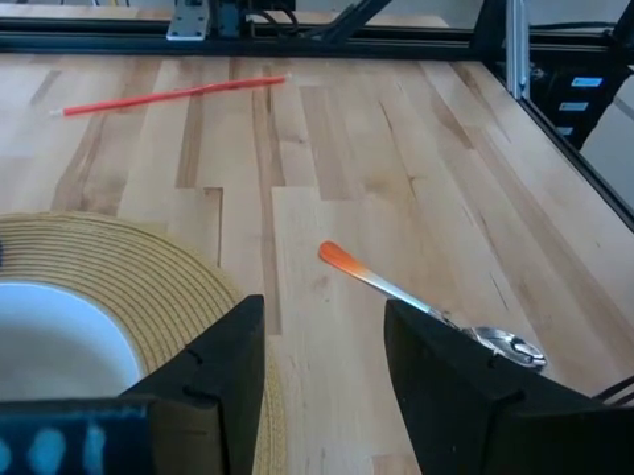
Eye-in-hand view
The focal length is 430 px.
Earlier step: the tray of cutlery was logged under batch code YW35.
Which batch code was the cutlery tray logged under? Batch code YW35.
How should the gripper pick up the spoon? Close the fingers across the middle of its handle.
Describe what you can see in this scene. A black two-fingered gripper is held over a light wooden tabletop. A spoon lies on the right, a thin straw-like stick lies towards the back, and a round woven mat with a pale round dish on it is on the left. A dark metal frame runs along the back and right edges of the table.
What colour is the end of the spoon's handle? The end of the handle is orange.
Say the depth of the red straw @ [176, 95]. It's 48.9cm away.
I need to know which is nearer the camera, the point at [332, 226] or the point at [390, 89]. The point at [332, 226] is nearer.
